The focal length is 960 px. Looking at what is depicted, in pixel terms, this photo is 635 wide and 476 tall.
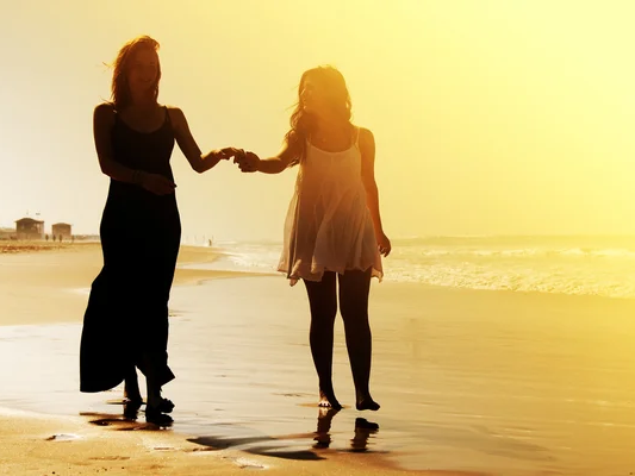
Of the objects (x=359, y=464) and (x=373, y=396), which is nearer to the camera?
(x=359, y=464)

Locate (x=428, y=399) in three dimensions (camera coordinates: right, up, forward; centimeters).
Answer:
(68, -100, 592)

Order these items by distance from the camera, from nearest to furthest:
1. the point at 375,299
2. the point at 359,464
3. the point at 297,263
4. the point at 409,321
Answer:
the point at 359,464 → the point at 297,263 → the point at 409,321 → the point at 375,299

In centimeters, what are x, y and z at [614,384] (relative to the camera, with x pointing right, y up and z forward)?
(206, -102, 665)

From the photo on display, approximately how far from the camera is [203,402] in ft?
18.5

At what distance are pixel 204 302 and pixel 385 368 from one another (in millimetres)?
6793

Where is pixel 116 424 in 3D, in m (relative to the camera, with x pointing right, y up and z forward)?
(-1.02, -0.94, 4.88)

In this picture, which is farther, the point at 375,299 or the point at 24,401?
the point at 375,299

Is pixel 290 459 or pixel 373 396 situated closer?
pixel 290 459

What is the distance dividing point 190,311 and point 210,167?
6.66 metres

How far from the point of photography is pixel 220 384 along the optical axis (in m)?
6.31

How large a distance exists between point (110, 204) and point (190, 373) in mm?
1778

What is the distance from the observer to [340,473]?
377 cm

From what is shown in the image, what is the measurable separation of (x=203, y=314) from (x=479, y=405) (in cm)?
653

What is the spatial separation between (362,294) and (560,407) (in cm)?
135

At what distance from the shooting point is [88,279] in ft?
67.5

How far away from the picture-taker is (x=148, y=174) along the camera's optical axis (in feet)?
17.8

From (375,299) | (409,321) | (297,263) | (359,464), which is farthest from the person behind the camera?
(375,299)

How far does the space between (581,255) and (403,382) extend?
29398 mm

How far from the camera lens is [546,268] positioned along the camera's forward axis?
83.4 feet

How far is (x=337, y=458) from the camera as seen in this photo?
4.07 meters

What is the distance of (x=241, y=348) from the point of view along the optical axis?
8.38m

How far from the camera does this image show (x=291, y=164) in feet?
19.1
